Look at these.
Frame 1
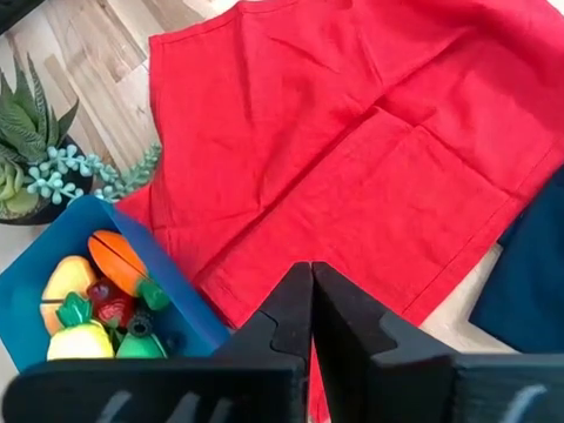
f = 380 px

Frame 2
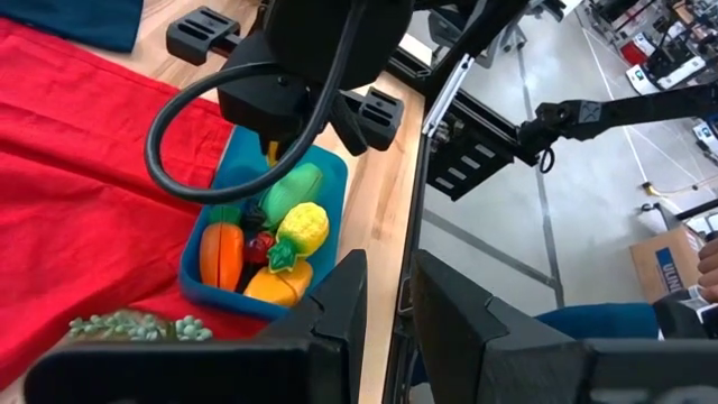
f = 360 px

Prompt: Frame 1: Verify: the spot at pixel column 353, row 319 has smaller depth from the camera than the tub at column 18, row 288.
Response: Yes

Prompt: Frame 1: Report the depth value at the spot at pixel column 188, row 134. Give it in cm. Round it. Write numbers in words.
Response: Thirty-seven centimetres

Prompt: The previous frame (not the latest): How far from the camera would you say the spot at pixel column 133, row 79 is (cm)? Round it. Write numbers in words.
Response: Forty-one centimetres

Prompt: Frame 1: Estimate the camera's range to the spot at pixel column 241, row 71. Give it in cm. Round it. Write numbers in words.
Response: Thirty-seven centimetres

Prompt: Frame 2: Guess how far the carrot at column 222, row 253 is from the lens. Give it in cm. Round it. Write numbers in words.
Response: Thirty-two centimetres

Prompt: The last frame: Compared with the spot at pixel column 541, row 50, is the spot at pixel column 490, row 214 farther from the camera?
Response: No

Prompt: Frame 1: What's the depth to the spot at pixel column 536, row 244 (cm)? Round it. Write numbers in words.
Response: Twenty-seven centimetres

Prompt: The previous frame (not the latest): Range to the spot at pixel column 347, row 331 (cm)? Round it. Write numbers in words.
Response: Seven centimetres

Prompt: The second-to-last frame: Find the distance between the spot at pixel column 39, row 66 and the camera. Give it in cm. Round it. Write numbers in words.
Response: Forty-five centimetres

